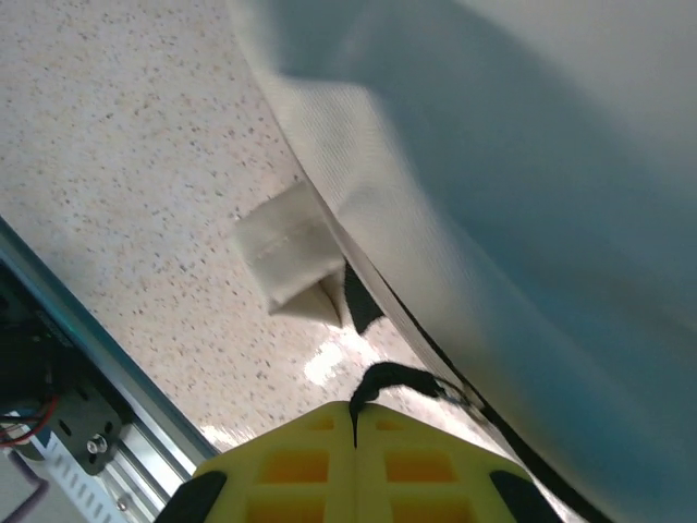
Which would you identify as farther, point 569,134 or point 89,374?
point 89,374

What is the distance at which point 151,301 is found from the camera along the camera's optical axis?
0.296m

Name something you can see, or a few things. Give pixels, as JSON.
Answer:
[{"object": "thin dark strap", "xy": [398, 379]}]

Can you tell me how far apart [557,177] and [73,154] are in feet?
1.070

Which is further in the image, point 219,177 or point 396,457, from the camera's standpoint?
point 219,177

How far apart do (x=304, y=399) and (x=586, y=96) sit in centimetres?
20.7

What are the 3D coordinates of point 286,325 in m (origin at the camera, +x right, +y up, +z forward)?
(-0.037, -0.035, 0.253)

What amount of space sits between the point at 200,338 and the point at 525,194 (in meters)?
0.219

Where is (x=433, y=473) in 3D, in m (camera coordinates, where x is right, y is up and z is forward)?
(0.014, -0.035, 0.071)

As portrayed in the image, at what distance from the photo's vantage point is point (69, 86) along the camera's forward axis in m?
0.308

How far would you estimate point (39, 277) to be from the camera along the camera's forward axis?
0.340 meters

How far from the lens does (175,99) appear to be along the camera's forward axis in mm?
269

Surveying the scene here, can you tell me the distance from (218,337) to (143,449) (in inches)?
4.74

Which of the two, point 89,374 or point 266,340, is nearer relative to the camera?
point 266,340

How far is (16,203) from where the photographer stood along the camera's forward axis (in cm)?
34.6

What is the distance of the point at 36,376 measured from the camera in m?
0.311

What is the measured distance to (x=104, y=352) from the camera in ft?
1.053

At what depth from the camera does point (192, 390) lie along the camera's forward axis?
0.949 ft
